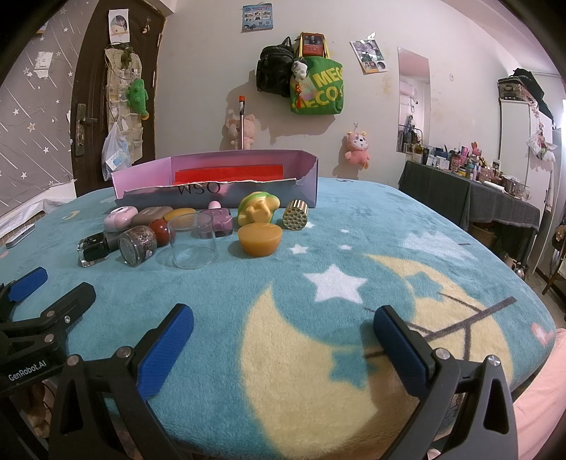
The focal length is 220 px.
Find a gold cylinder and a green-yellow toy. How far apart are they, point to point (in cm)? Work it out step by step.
Gold cylinder: at (295, 213), depth ≈ 21.6 cm
Green-yellow toy: at (258, 206), depth ≈ 20.8 cm
Gap across the image ≈ 3.7 cm
Depth gap = 21.6 - 20.8 = 0.8 cm
Total distance = √(gap across the image² + depth gap²) = √(3.7² + 0.8²) = 3.8 cm
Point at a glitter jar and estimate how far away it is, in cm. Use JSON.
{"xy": [138, 241], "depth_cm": 15.2}
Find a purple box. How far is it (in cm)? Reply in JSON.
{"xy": [152, 187], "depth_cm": 24.9}
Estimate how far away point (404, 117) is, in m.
1.18
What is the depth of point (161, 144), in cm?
126.6
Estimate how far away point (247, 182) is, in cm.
25.9
